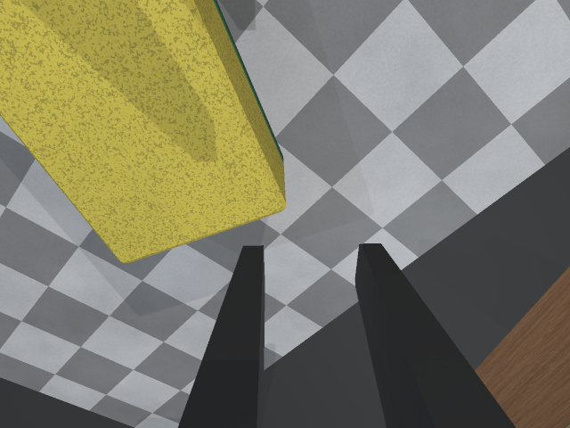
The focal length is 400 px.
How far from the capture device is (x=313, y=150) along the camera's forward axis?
0.551 feet

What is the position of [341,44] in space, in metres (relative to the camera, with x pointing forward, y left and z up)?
(0.145, -0.021, 0.062)

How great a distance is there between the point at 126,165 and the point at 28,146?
0.029 m

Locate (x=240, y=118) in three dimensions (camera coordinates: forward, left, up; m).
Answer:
(0.119, 0.013, 0.029)

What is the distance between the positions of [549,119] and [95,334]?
0.824 ft

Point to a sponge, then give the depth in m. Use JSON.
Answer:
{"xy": [140, 118], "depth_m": 0.117}

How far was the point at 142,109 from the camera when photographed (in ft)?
0.380

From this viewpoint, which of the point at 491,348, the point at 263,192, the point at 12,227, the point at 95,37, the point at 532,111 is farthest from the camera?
the point at 491,348

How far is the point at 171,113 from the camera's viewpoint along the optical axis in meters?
0.117

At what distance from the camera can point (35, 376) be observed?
24.9 centimetres

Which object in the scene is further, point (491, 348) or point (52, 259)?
point (491, 348)

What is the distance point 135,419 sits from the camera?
10.99 inches

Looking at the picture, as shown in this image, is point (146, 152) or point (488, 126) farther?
point (488, 126)

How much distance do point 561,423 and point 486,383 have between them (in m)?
0.584

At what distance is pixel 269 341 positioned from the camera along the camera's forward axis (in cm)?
23.6

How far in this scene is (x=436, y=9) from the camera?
0.139m

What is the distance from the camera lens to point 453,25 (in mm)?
142
